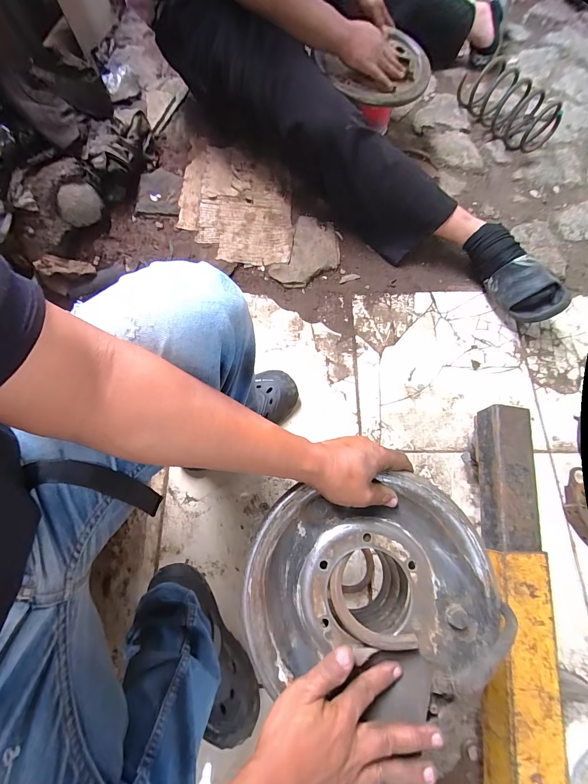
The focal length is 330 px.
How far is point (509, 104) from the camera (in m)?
0.896
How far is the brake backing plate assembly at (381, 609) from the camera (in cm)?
35.1
